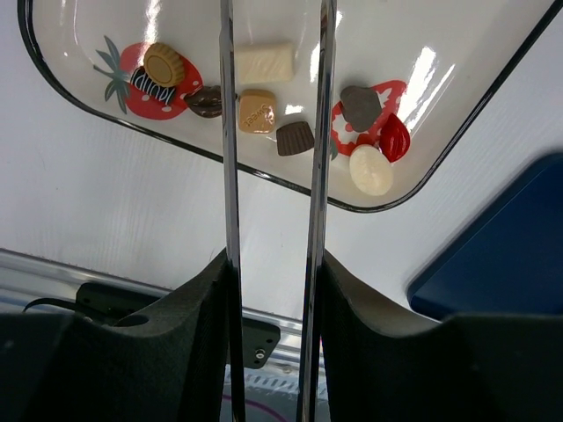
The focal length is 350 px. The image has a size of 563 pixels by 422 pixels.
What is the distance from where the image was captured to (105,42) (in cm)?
20.1

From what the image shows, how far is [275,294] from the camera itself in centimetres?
33.3

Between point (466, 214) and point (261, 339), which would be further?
point (261, 339)

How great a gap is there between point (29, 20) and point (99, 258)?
0.19 meters

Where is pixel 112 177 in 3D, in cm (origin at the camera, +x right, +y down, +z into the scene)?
(-12.6, -2.7, 25.5)

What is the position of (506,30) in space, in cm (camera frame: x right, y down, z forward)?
(13.3, -10.8, 20.2)

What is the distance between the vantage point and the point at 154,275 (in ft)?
1.03

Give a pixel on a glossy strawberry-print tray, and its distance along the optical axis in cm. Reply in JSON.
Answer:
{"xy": [79, 35], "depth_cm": 19.8}

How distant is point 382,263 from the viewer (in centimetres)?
31.2

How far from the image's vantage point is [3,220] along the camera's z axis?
0.906 feet

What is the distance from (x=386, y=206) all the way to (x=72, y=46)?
0.745 ft

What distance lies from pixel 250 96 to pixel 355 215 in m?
0.13

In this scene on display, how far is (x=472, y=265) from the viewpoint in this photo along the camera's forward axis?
12.47 inches

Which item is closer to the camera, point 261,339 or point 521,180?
point 521,180

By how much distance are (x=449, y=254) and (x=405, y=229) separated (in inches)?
1.92

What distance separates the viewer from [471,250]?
305 mm

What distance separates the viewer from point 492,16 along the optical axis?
0.20 metres

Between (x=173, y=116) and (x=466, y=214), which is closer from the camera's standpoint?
(x=173, y=116)
